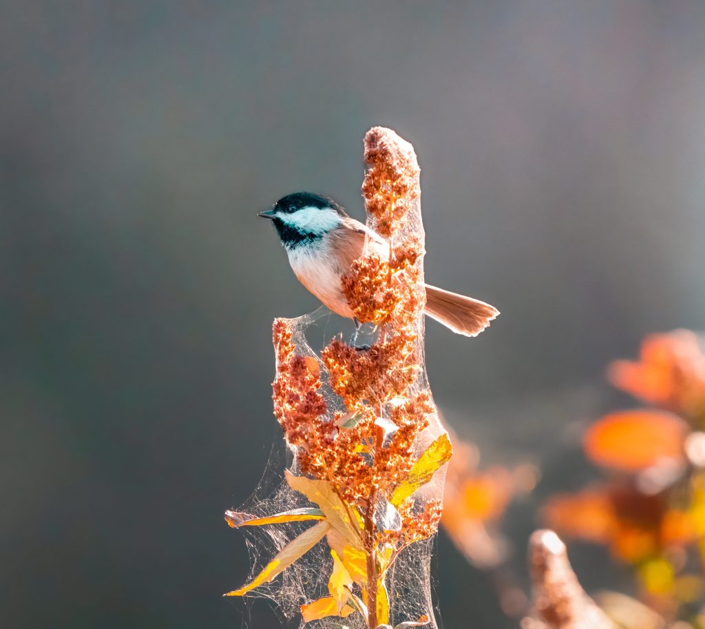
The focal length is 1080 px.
Taking its longest dimension, the yellow leaf located at (286, 557) measures about 5.4 cm.
The true length of the black-capped chickadee located at (343, 245), not its pixel size, is 13.4 cm.
Comparing the black-capped chickadee located at (343, 245) and the yellow leaf located at (286, 557), the more distant object is the black-capped chickadee.
The width across the black-capped chickadee located at (343, 245) works out to 4.7 cm.
